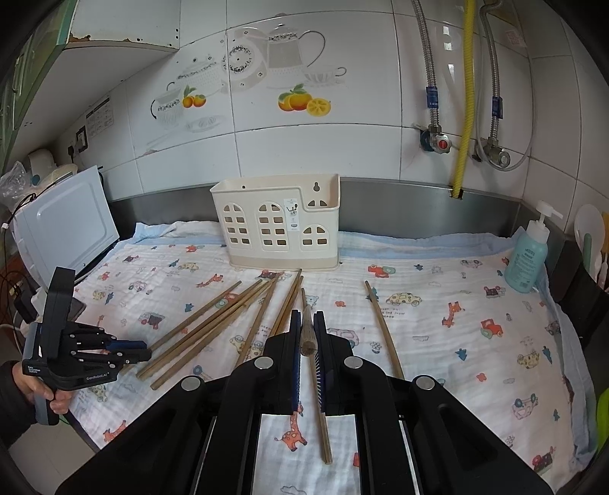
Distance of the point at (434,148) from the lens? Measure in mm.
Around 310mm.
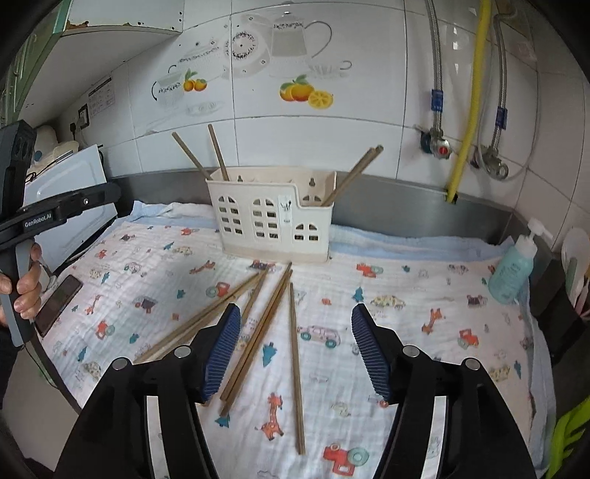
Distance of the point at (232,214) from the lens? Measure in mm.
Around 345mm.
